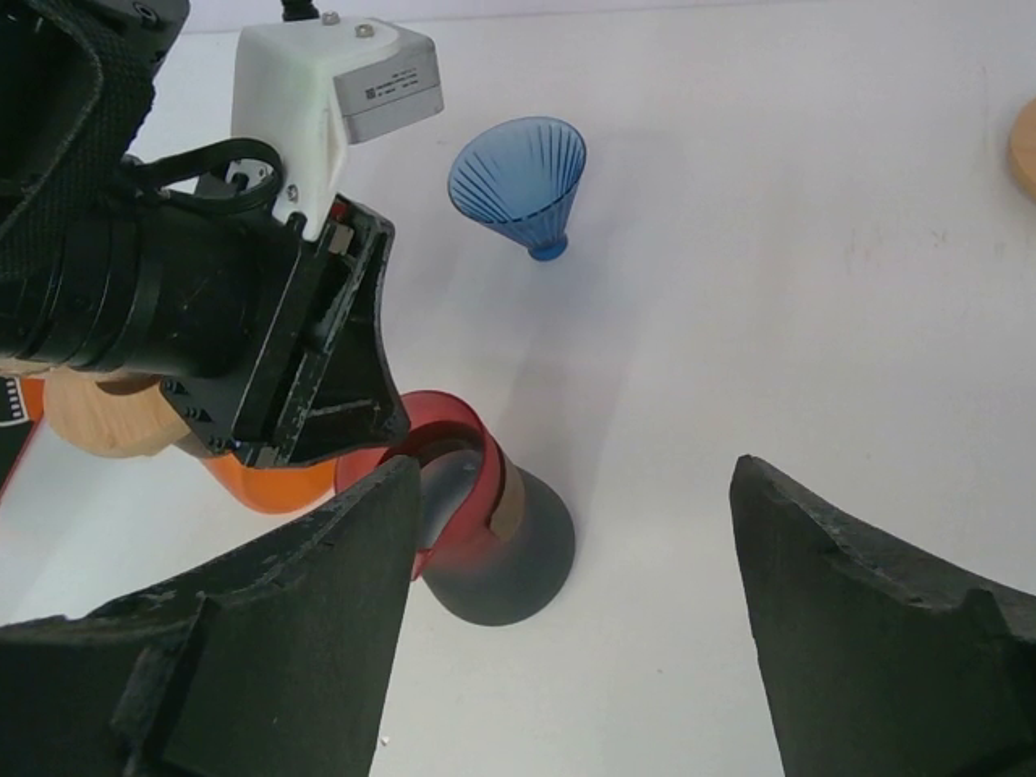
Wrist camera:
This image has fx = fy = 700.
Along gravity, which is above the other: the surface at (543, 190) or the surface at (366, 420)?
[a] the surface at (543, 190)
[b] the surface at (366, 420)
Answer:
[b]
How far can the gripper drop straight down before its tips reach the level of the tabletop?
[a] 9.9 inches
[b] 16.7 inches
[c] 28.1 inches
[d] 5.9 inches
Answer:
[a]
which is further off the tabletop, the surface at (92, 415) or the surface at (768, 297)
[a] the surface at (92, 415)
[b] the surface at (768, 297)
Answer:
[a]
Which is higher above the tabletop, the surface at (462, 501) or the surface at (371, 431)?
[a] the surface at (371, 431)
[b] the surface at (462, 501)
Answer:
[a]
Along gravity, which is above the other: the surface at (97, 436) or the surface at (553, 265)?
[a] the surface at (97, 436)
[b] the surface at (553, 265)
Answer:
[a]
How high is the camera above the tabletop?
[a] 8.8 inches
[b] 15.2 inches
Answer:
[b]
